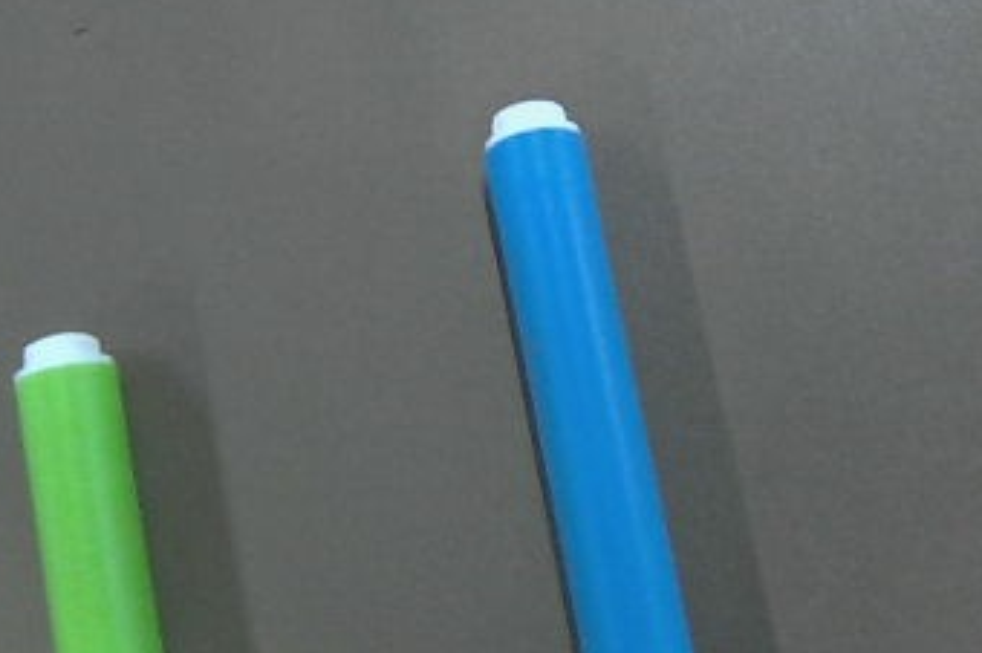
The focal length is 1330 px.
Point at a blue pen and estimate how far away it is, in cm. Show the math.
Position in the image: (596, 434)
Edge pixels: (545, 487), (653, 465)
Apparent span = sqrt((653 - 545)^2 + (487 - 465)^2) = 110 px
Actual span: about 1.6 cm
Depth = focal length * actual span / apparent span = 1330 * 1.6 / 110 = 19.3 cm
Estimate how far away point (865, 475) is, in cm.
19.9
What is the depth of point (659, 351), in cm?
20.8
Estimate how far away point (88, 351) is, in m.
0.212
